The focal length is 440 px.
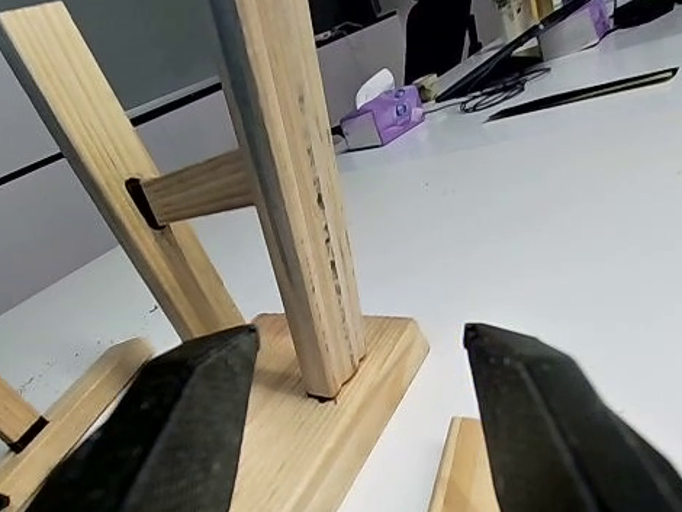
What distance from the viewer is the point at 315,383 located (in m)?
0.207

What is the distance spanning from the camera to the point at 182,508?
0.212ft

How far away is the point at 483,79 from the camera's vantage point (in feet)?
2.706

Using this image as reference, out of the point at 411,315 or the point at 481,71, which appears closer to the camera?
the point at 411,315

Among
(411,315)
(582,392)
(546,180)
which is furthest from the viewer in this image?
(546,180)

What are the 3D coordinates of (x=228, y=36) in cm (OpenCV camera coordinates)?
(-3.4, -6.7, 15.0)

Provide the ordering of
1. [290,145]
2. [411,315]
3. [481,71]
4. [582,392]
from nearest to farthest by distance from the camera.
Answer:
[582,392] < [290,145] < [411,315] < [481,71]

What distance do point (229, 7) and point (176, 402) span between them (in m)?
0.124

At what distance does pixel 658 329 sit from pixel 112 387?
0.364 metres

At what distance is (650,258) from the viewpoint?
23.0 centimetres

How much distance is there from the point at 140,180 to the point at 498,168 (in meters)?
0.335

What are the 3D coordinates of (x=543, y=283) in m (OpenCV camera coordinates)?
(0.119, 0.016, 0.252)

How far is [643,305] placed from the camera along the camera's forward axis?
203mm

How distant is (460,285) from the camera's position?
0.944ft

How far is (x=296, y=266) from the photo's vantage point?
17.9 cm

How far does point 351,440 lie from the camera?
18.8cm

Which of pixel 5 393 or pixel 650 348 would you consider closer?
pixel 650 348

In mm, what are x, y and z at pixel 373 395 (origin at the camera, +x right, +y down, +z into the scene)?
(15, 66, 203)

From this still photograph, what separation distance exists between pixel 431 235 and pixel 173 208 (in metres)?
0.212

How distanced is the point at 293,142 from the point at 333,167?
25 millimetres

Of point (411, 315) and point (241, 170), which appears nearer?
point (241, 170)

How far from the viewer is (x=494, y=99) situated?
2.376 feet

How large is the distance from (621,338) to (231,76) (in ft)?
0.632
